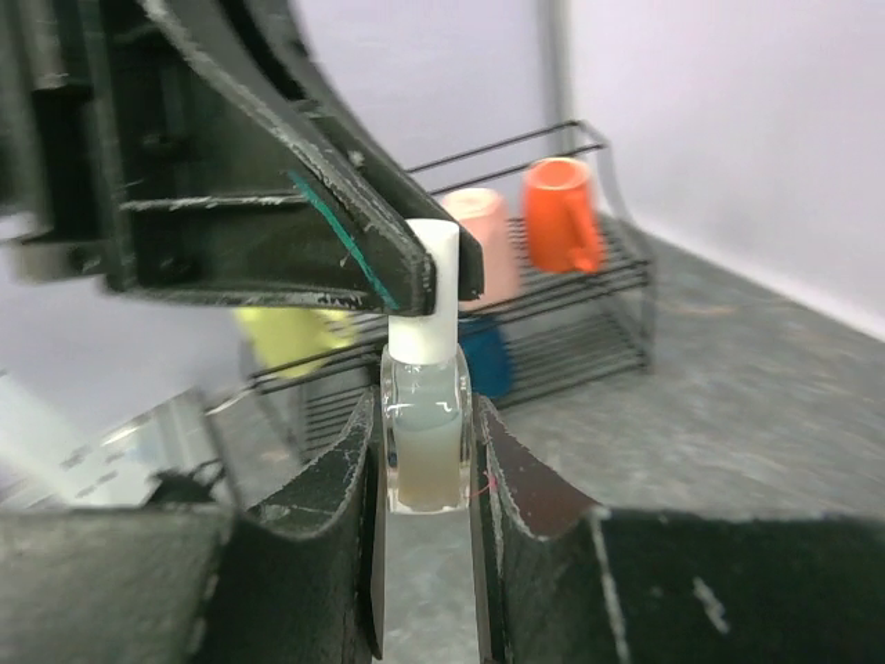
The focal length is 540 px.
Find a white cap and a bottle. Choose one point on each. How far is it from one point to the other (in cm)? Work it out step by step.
White cap: at (422, 339), depth ≈ 12.0 cm
Bottle: at (425, 379), depth ≈ 12.4 cm
Offset across the image ≈ 0.9 cm
Depth offset = 12.4 - 12.0 = 0.4 cm
Total distance = √(offset across the image² + depth offset²) = √(0.9² + 0.4²) = 1.0 cm
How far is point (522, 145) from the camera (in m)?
0.910
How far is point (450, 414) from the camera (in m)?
0.123
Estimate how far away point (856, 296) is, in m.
0.639
